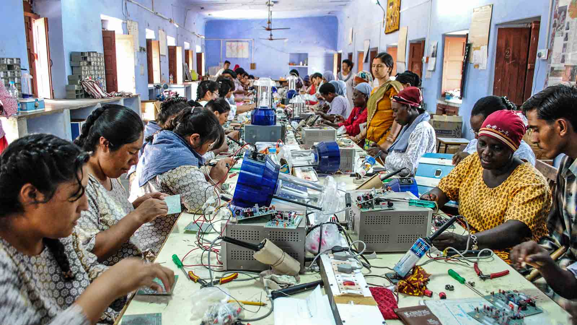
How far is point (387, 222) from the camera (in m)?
1.736
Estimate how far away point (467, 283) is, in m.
1.559
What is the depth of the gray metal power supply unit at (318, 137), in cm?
384.6
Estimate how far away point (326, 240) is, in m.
1.727
